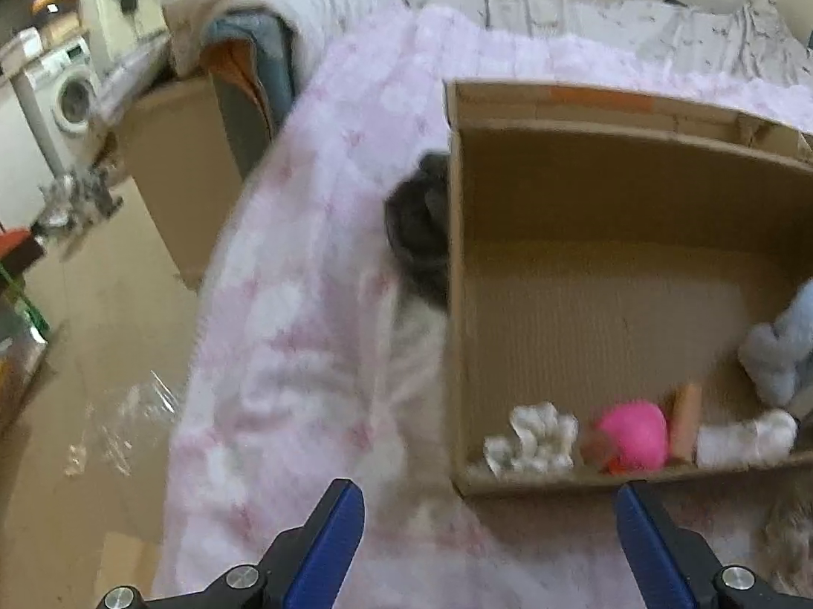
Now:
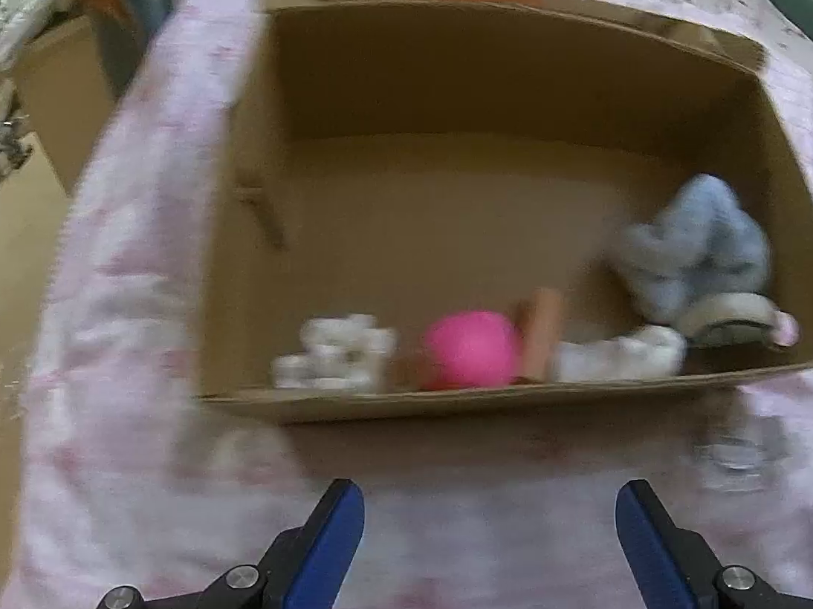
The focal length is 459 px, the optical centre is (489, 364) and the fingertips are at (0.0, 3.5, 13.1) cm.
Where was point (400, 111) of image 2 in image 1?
[557, 221]
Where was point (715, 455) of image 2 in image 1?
out of view
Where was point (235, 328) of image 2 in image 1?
[460, 417]
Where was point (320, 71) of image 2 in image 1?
[494, 184]
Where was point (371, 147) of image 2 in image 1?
[530, 251]
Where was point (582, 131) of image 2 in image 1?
[706, 237]
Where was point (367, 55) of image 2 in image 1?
[537, 174]
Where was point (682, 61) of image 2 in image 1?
[786, 175]
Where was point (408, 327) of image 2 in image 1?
[582, 416]
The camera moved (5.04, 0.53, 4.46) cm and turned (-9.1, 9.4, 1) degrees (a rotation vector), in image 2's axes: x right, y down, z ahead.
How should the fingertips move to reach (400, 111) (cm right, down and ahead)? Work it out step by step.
In image 1: (557, 221)
Lens distortion: too large to triangulate
Estimated depth ≈ 23.8 cm
Right of the camera ≈ -5.3 cm
Down from the camera ≈ -15.0 cm
From the fingertips = (right, down, depth) - fingertips = (-5.3, -15.0, 23.8) - (0.0, 3.5, 13.1) = (-5.3, -18.5, 10.7) cm
Would the fingertips close on that exact spot? no
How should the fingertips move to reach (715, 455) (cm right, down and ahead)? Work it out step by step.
In image 1: out of view, so can't triangulate
Estimated depth ≈ 21.9 cm
Right of the camera ≈ 12.0 cm
Down from the camera ≈ 4.8 cm
From the fingertips = (right, down, depth) - fingertips = (12.0, 4.8, 21.9) - (0.0, 3.5, 13.1) = (12.0, 1.3, 8.8) cm
Would the fingertips close on that exact spot? no
